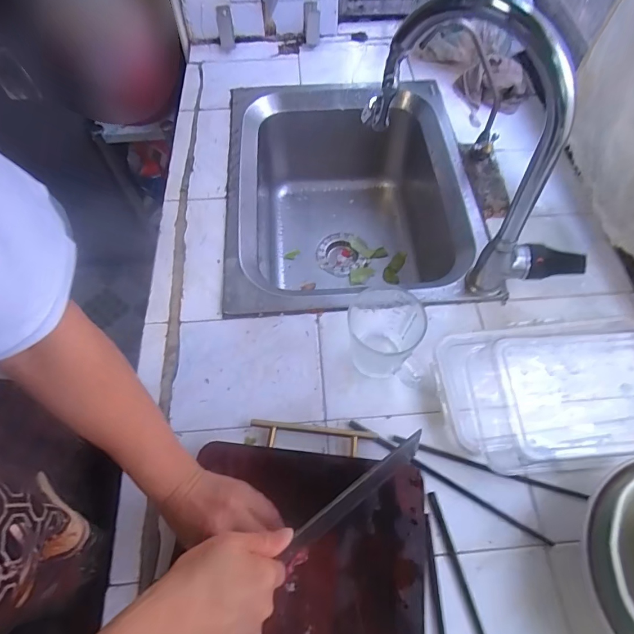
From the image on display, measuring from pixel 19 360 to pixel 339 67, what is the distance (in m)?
0.792

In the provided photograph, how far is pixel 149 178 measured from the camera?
118.7 centimetres

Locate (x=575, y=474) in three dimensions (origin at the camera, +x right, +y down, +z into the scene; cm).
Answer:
(29.4, 17.8, 50.2)

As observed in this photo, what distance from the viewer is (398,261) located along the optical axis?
0.876 m

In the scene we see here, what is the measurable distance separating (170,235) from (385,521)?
49.0 cm

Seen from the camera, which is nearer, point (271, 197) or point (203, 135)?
point (203, 135)

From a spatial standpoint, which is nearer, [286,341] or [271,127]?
[286,341]

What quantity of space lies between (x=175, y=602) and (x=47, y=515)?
0.108 m

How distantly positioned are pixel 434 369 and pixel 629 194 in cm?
41.1

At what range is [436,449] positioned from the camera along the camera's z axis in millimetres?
517

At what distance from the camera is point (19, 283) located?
0.285 m

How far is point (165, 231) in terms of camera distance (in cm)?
66.9

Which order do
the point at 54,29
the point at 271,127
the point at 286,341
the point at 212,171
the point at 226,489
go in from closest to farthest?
the point at 226,489 → the point at 286,341 → the point at 212,171 → the point at 271,127 → the point at 54,29

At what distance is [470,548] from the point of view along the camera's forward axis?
47.5 centimetres

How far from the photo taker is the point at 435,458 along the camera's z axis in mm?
513

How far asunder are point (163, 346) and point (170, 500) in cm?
21.3

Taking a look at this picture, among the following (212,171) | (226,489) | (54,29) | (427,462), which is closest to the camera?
(226,489)

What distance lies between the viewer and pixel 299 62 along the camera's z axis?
0.865 metres

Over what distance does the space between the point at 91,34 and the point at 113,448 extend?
1.390 m

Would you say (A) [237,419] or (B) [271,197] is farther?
(B) [271,197]

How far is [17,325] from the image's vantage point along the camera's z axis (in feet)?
0.963

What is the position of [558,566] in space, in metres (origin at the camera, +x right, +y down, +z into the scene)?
(0.252, 0.258, 0.465)

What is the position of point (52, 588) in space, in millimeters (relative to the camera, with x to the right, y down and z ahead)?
(-216, 221, 374)
